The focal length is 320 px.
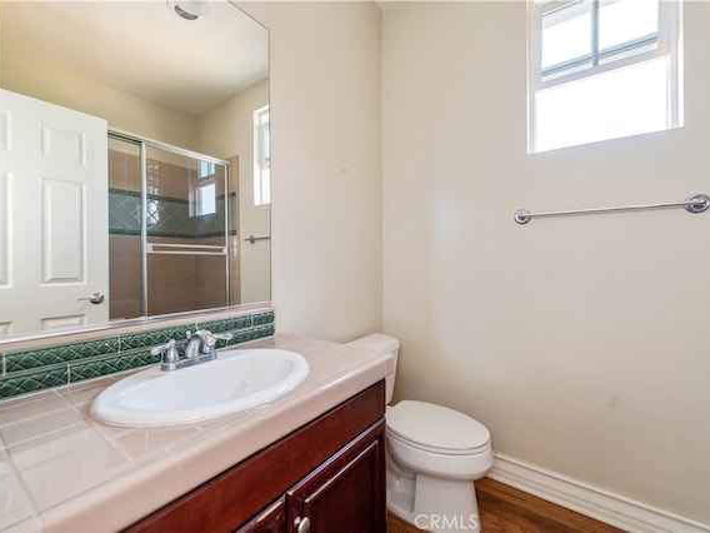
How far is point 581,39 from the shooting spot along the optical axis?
56.4 inches

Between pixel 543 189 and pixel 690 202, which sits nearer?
pixel 690 202

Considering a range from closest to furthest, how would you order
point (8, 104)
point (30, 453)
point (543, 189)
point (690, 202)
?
point (30, 453), point (8, 104), point (690, 202), point (543, 189)

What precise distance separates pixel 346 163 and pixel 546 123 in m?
0.98

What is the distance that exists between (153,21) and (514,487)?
2355 mm

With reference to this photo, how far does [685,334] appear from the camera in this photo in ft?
3.88

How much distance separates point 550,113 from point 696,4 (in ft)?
1.77

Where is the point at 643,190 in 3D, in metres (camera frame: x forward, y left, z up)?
(1.24, -1.15, 0.30)

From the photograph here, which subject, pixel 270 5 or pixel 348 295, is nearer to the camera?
pixel 270 5

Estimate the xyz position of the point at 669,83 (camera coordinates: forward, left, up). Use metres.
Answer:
(1.22, -1.24, 0.72)

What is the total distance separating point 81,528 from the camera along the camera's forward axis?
41cm

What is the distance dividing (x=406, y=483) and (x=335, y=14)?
2.26 meters

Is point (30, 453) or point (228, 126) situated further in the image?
point (228, 126)

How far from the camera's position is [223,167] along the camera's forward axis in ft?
3.93

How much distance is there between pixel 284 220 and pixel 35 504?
3.55ft

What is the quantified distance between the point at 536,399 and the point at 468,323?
457 millimetres

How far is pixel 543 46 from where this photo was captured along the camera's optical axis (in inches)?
58.7

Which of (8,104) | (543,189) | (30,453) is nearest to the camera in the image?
(30,453)

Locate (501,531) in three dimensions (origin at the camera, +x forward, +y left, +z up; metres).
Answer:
(1.28, -0.59, -1.07)

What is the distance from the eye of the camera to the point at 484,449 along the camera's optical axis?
1.23 meters

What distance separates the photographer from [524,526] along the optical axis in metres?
1.30

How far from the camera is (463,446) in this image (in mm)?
1216

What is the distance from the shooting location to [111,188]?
92 centimetres
